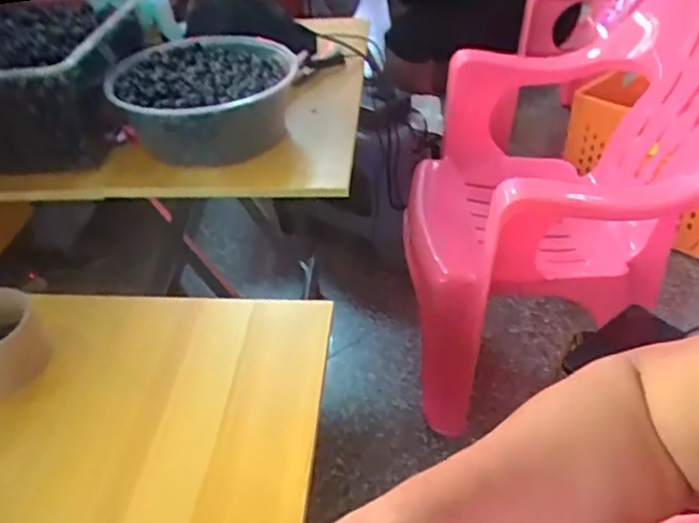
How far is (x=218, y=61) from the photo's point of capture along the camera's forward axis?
850 millimetres

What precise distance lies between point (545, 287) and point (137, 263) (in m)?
0.796

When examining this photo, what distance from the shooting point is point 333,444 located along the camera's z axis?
1.079 metres

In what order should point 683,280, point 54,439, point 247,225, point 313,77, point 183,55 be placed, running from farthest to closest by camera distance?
1. point 247,225
2. point 683,280
3. point 313,77
4. point 183,55
5. point 54,439

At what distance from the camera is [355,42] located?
3.359 ft

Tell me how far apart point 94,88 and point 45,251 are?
2.262ft

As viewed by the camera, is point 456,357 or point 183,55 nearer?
point 183,55

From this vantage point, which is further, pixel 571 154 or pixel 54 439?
pixel 571 154

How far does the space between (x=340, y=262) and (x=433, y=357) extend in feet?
1.416

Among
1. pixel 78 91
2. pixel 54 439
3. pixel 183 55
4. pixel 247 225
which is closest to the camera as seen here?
pixel 54 439

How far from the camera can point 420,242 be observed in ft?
3.469

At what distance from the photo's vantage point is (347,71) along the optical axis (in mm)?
1021

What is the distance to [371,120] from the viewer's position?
51.83 inches

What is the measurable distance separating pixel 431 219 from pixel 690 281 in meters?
0.555

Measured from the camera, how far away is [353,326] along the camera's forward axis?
1306mm

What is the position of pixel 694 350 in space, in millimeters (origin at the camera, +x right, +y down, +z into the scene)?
(175, 45, 316)

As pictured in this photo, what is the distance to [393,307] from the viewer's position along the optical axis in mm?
1381

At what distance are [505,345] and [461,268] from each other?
0.331m

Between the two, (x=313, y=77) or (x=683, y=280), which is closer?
(x=313, y=77)

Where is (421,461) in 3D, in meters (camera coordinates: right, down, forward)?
(0.119, 0.329, 1.022)

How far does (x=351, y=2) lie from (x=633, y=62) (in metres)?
1.270

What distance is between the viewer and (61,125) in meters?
0.734

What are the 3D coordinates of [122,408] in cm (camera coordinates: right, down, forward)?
(-17.9, 11.7, 49.1)
